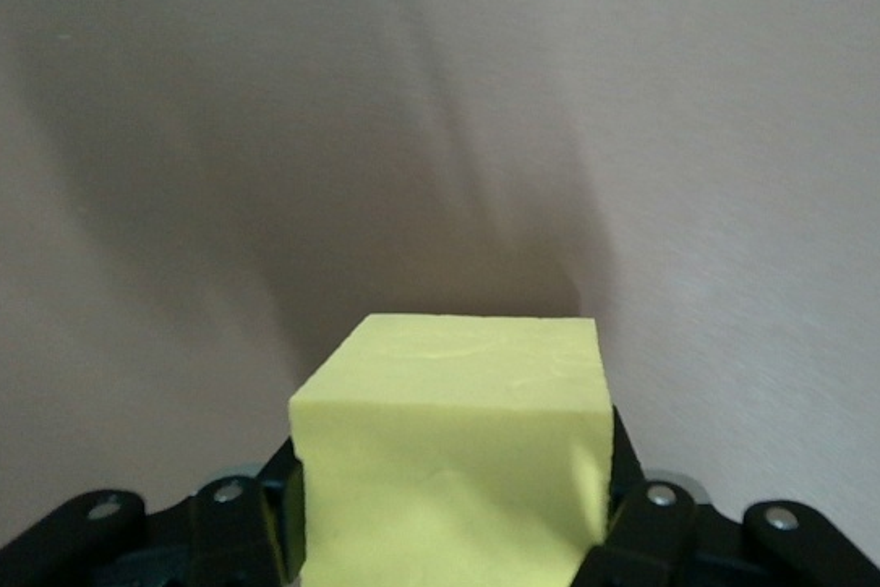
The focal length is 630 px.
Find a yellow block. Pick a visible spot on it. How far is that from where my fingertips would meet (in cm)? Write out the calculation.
Where the fingertips would meet: at (466, 452), depth ≈ 16.4 cm
Yellow block: at (452, 435), depth ≈ 11.5 cm
Forward = object depth − fingertip depth = 11.5 − 16.4 = -4.9 cm
Right of the fingertips ≈ 0.1 cm
Down from the fingertips ≈ -2.2 cm
Total distance = √(forward² + right² + down²) = √((-4.9)² + 0.1² + (-2.2)²) = 5.4 cm
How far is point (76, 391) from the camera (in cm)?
19.4
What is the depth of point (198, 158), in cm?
18.1
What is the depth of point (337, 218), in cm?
18.1
